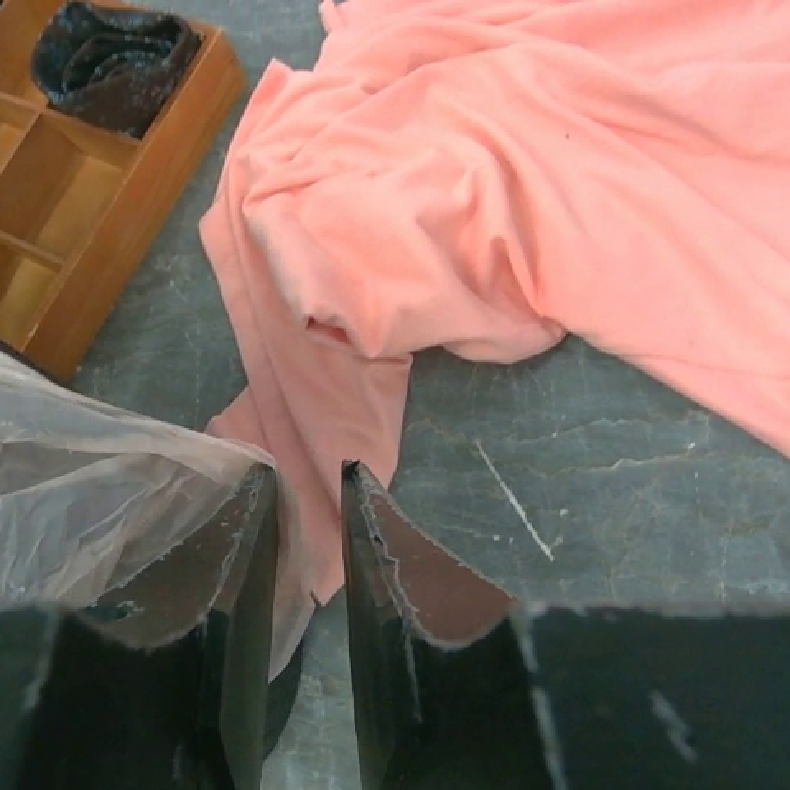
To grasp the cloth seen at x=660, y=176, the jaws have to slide right.
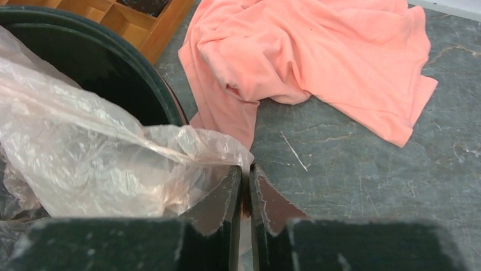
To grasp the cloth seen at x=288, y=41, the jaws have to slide right.
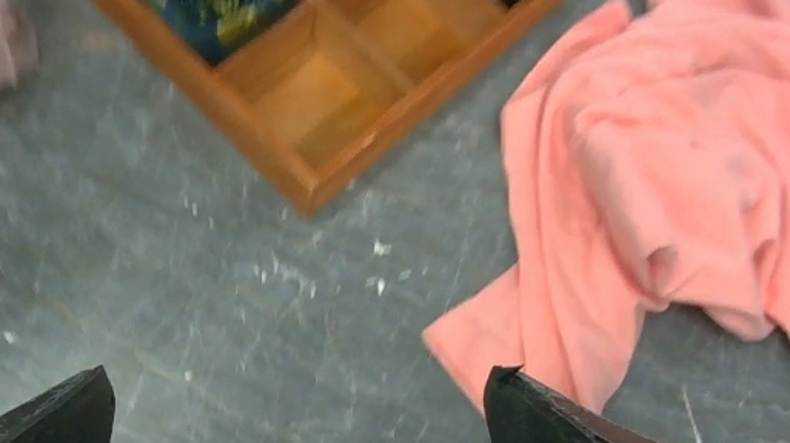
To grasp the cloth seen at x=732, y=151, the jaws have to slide right.
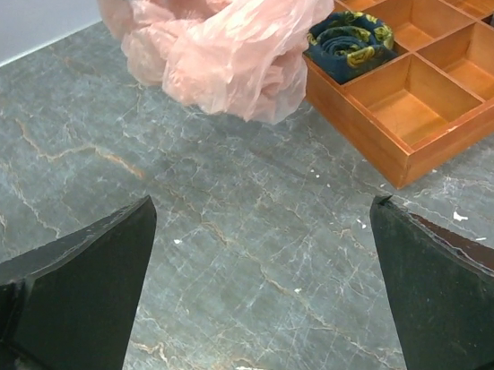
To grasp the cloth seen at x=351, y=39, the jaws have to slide right.
